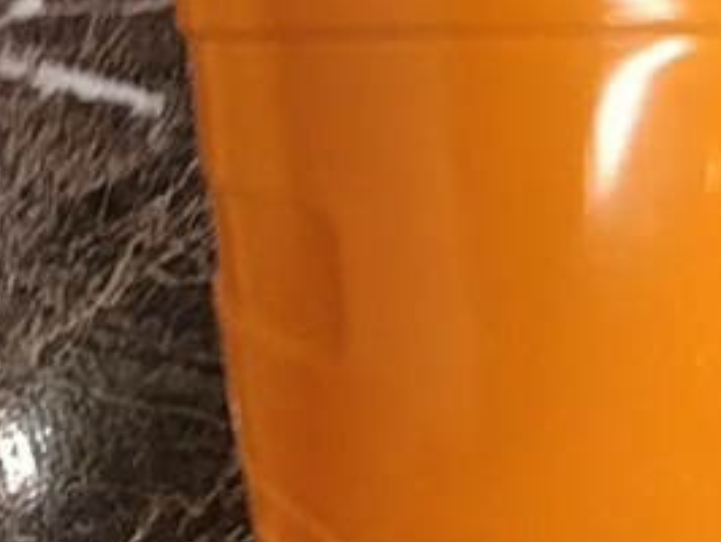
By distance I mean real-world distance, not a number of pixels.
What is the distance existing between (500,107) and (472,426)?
0.049ft

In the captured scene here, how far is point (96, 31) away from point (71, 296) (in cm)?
5.8

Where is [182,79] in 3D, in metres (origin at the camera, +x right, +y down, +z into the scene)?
(-0.039, -0.041, 0.196)

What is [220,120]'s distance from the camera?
0.154 ft

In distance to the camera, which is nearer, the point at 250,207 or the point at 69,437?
the point at 250,207

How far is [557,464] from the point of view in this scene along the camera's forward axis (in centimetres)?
4.3

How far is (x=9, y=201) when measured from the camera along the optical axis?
0.629 feet

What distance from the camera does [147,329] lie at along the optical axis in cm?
19.0

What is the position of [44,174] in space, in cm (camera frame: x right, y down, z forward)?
(-6.8, -2.0, 19.3)

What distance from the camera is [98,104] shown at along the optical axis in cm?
19.4

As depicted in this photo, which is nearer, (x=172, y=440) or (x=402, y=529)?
(x=402, y=529)

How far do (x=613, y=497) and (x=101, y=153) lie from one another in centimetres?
16.8

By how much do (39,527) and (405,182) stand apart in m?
0.17

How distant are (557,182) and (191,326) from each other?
15.8 centimetres

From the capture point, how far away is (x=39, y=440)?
187mm

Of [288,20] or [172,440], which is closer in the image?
[288,20]

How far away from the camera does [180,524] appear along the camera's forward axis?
0.19 m

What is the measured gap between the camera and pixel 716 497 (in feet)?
0.15

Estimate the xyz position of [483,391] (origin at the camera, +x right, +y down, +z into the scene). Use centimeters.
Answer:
(0.6, 0.6, 4.3)

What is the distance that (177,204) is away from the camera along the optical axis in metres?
0.19
